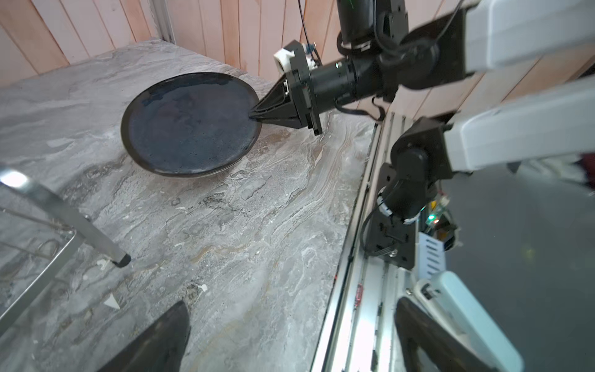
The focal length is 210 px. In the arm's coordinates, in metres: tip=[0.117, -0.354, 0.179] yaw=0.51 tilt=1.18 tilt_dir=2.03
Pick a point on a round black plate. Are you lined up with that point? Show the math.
Round black plate: pixel (189, 130)
Where the gripper would land if lowered straight down: (270, 354)
Offset right in the picture ≈ -0.128 m
Offset up in the picture ≈ 0.228 m
Picture right, in the arm's axes = (cos(yaw), sin(yaw)) = (cos(0.51), sin(0.51)) = (0.873, 0.488)
Picture up, in the arm's axes = (-sin(yaw), cos(yaw)) = (-0.488, 0.873)
Move = offset right × picture right + offset up × picture up = -0.128 × (0.873, 0.488) + 0.228 × (-0.488, 0.873) = (-0.223, 0.137) m
New position = tip + move = (0.117, -0.354) + (-0.223, 0.137) = (-0.106, -0.217) m
Distance to move = √((-0.223)² + 0.137²) = 0.262 m
Lined up (within 0.02 m)? 0.262 ≥ 0.02, so no
